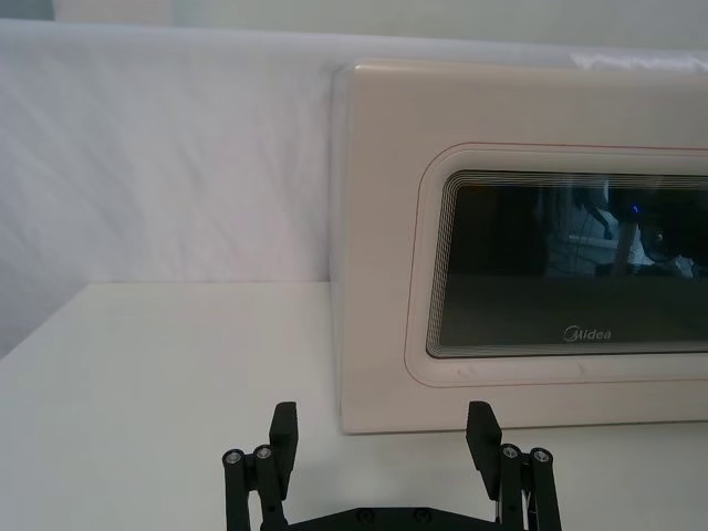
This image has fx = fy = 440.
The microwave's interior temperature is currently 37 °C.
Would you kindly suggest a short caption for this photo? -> Robot gripper facing a microwave
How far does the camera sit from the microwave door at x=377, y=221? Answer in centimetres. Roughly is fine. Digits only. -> 24
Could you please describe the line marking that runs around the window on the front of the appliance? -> A thin reddish line with rounded corners runs around the window.
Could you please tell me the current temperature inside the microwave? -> 37 °C
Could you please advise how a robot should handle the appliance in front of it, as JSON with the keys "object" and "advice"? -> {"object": "microwave", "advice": "Move slowly near it and avoid knocking or scratching the glass window."}
